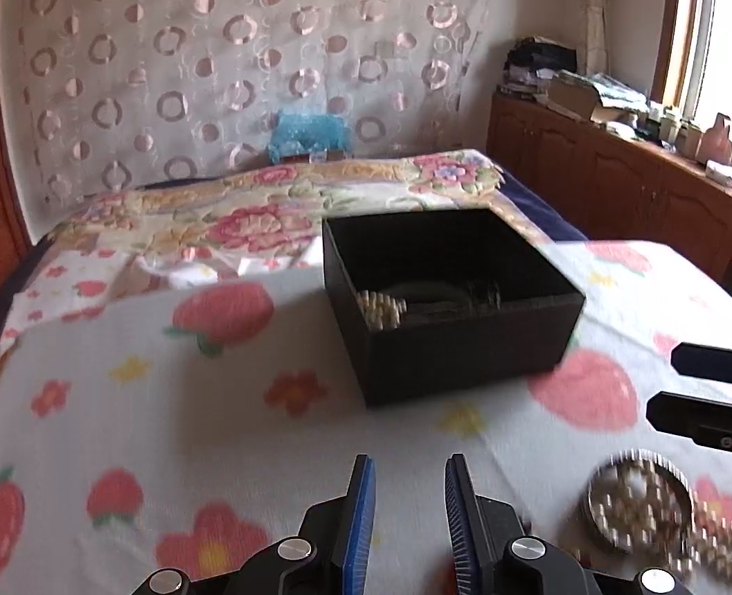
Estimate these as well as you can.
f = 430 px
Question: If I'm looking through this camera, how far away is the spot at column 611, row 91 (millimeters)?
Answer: The camera is 1401 millimeters from the spot at column 611, row 91.

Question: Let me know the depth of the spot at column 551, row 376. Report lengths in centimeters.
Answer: Estimated at 24.4 centimeters.

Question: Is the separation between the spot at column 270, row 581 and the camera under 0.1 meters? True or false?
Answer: True.

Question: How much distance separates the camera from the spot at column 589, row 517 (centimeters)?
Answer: It's 15.6 centimeters away.

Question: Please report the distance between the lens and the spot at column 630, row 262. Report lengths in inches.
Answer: Approximately 14.9 inches.

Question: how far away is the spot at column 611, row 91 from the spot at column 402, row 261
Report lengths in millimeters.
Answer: approx 1681 millimeters

